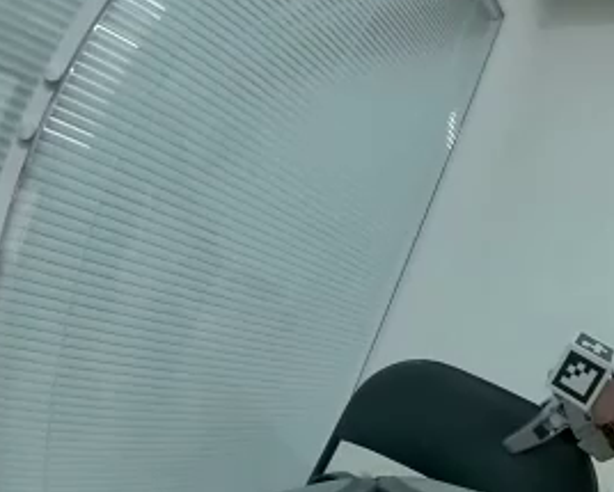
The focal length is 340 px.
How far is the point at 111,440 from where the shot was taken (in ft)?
2.52

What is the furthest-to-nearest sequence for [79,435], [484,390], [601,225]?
[601,225]
[79,435]
[484,390]

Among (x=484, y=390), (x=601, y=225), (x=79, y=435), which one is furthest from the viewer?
(x=601, y=225)

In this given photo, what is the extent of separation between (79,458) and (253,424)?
513 millimetres

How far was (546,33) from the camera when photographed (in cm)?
137.3

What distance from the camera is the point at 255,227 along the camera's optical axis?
939 millimetres

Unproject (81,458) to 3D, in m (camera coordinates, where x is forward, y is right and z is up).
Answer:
(0.725, -0.602, -0.505)

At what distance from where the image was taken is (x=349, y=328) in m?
1.19

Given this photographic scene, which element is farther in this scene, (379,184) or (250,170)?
(379,184)

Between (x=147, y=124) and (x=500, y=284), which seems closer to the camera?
(x=147, y=124)

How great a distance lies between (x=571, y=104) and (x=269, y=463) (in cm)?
187.5

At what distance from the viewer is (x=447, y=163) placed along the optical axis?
4.494 ft

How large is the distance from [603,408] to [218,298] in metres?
0.85

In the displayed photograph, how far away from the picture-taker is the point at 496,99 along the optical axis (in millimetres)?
1395

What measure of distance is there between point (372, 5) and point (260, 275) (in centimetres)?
91.1

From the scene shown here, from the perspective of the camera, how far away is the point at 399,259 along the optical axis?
1287 mm

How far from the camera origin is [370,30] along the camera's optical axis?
1031 millimetres

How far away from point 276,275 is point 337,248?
0.752 feet

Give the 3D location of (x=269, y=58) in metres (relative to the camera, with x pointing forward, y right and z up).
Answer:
(0.877, -0.107, 0.484)

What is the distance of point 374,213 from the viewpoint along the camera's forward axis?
1.17 metres

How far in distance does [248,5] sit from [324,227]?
634 millimetres

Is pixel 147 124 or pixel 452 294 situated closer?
pixel 147 124

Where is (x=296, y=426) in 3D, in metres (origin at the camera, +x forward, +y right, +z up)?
(1.123, -0.054, -0.636)
